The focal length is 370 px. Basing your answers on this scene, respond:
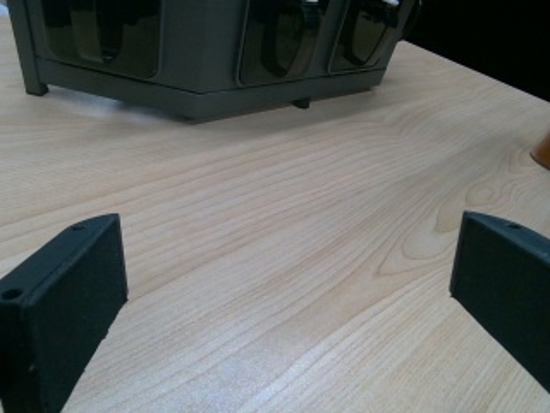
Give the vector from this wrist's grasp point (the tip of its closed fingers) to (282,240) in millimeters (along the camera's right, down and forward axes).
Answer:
(2, 12, 105)

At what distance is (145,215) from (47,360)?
15.2 centimetres

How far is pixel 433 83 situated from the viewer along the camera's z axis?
1.739 feet

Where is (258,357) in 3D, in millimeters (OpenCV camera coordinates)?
(-7, 64, 159)

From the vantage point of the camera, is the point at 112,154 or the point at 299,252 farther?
the point at 112,154

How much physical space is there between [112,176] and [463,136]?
34.9 centimetres

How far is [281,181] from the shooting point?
26.5 centimetres

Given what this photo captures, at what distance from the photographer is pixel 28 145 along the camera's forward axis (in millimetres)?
233

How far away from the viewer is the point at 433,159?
1.130 ft

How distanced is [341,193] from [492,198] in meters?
0.13

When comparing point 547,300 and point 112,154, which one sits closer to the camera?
point 547,300

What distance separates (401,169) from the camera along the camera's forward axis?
12.45 inches

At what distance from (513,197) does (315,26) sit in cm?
21.3

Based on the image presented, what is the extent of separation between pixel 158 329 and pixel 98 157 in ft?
0.45

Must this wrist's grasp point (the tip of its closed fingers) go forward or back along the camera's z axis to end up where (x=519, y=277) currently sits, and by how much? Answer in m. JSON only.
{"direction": "back", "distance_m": 0.033}

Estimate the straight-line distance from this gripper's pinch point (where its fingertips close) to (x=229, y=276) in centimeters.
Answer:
8.4

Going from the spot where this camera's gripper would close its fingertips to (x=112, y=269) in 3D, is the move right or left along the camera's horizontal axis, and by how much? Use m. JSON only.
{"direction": "left", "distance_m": 0.040}

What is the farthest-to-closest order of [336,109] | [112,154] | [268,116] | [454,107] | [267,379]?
1. [454,107]
2. [336,109]
3. [268,116]
4. [112,154]
5. [267,379]

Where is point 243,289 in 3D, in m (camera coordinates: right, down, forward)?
(-0.016, 0.041, 0.184)

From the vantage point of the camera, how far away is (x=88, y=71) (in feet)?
0.88

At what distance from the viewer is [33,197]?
0.20 meters

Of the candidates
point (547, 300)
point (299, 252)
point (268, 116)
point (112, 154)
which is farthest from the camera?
point (268, 116)

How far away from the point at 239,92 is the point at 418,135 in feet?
0.62

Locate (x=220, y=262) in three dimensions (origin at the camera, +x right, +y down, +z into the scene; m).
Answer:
(-0.029, 0.029, 0.194)

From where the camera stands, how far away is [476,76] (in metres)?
0.60

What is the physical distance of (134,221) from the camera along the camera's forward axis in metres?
0.20

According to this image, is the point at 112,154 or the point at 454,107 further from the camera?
the point at 454,107
